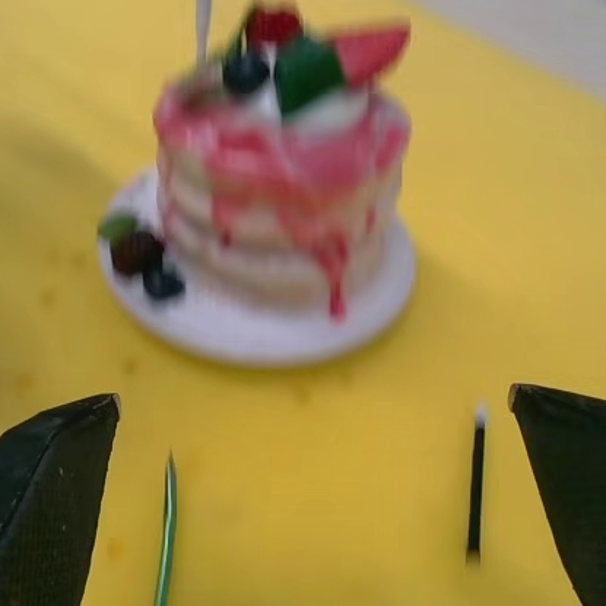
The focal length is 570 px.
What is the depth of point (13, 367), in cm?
19.0
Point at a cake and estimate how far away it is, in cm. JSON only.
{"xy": [285, 142], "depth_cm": 16.4}
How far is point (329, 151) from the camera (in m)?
0.166
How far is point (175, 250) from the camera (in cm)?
19.7
